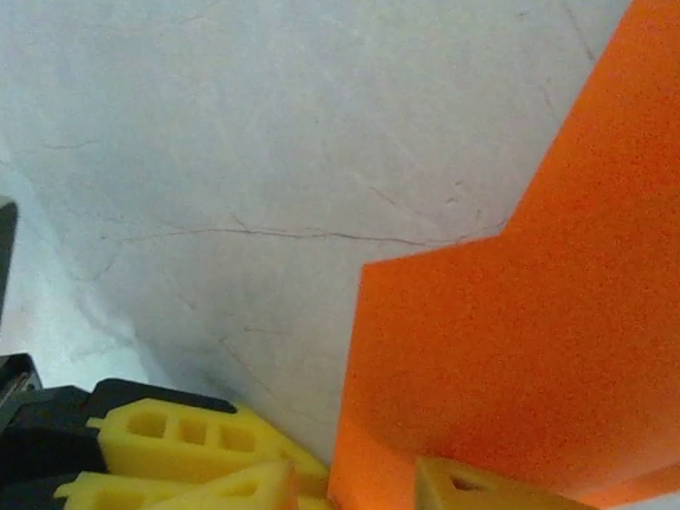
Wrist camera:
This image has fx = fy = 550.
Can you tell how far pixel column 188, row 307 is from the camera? ~169 mm
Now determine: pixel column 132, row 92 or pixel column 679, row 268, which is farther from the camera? Pixel column 132, row 92
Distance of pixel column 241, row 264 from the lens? ~148 mm
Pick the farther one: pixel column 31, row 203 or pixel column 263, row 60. Pixel column 31, row 203
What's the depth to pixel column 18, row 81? ~200 mm
